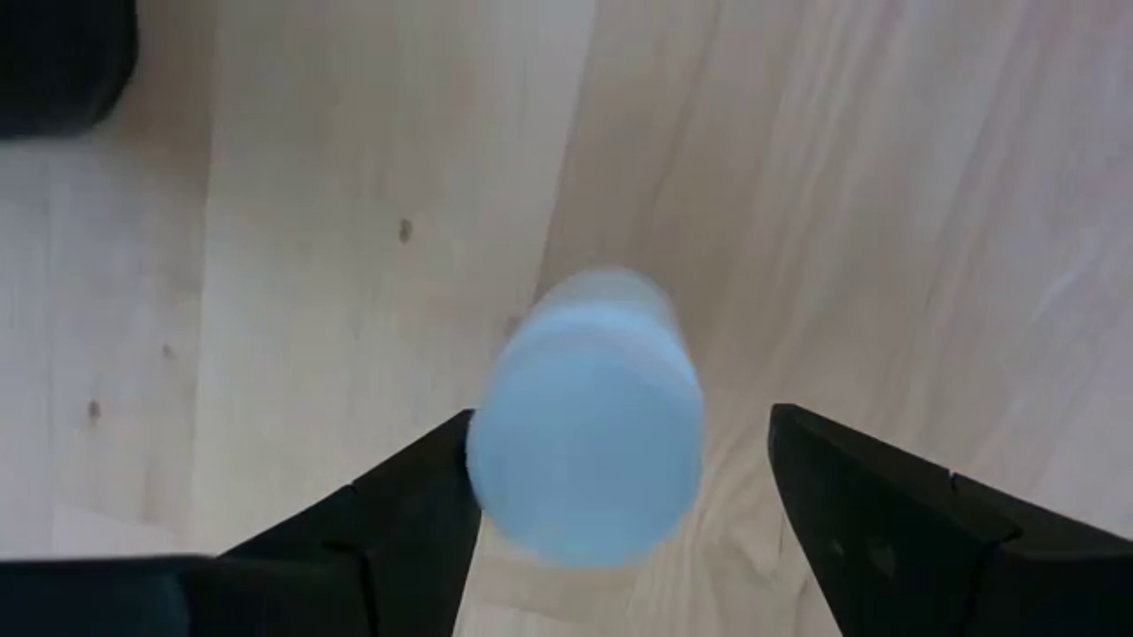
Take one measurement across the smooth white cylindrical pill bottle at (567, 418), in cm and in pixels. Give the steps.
Physical span ≈ 3.4 cm
Endpoints: (471, 418), (703, 418)
Apparent span = 703 − 471 = 232 px
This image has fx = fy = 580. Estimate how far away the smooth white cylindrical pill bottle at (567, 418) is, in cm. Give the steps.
Depth = focal length × physical span / apparent span = 580 × 3.4 / 232 = 8.5 cm
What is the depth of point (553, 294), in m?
0.136
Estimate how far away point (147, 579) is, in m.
0.035
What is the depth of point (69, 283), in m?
0.164
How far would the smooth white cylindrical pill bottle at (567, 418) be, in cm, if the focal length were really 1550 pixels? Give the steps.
Depth = focal length × physical span / apparent span = 1550 × 3.4 / 232 = 22.7 cm
